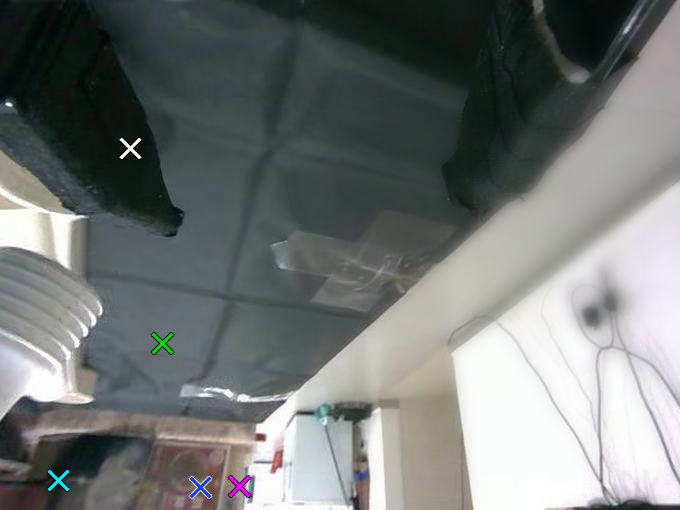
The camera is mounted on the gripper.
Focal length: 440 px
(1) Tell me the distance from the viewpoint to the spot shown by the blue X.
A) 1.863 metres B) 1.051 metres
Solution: B) 1.051 metres
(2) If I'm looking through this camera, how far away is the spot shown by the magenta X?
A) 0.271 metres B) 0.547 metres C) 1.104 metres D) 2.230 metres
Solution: C) 1.104 metres
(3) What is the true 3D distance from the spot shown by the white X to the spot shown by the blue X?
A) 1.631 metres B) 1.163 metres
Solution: B) 1.163 metres
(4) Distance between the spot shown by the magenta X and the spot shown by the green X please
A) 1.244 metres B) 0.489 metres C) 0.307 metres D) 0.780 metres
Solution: D) 0.780 metres
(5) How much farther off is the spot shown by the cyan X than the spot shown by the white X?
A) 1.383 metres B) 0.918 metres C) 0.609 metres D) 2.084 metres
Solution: B) 0.918 metres
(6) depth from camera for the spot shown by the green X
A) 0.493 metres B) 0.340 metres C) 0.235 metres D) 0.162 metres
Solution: A) 0.493 metres
